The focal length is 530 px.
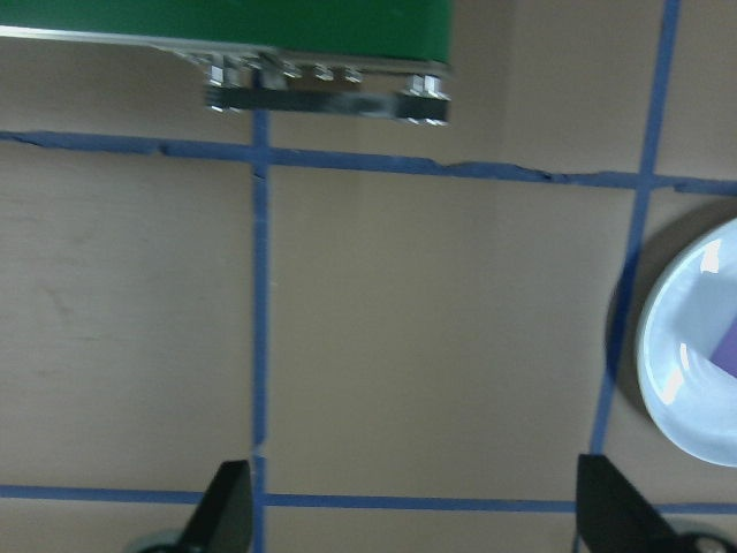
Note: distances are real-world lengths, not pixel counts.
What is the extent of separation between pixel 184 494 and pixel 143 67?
292 millimetres

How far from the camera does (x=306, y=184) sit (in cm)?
33.4

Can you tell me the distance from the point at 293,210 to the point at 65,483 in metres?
0.26

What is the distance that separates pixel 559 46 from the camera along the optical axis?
12.61 inches

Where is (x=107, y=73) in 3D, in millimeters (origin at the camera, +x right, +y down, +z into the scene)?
(-155, -118, 311)

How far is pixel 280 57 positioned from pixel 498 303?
21.0cm

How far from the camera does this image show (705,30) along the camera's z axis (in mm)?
322

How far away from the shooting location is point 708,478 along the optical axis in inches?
16.13

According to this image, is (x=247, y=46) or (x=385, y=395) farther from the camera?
(x=385, y=395)

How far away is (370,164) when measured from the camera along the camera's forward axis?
33.3cm

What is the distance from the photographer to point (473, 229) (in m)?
0.35

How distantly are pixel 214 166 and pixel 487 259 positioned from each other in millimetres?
184

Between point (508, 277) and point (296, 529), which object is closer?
point (508, 277)

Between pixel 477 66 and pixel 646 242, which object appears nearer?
pixel 477 66

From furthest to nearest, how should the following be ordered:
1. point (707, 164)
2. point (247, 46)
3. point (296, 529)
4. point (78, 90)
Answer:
point (296, 529), point (707, 164), point (78, 90), point (247, 46)

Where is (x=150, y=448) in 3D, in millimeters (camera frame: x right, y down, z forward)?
(-158, 123, 377)

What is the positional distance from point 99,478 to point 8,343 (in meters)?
0.11

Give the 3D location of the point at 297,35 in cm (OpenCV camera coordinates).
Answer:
(-3.5, -11.1, 24.5)

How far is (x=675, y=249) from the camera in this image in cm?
35.8

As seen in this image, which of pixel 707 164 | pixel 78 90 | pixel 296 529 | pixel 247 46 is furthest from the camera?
pixel 296 529

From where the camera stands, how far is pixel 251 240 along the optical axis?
0.34 meters

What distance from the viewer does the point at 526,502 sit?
0.41 m

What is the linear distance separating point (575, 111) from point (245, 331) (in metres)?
0.25
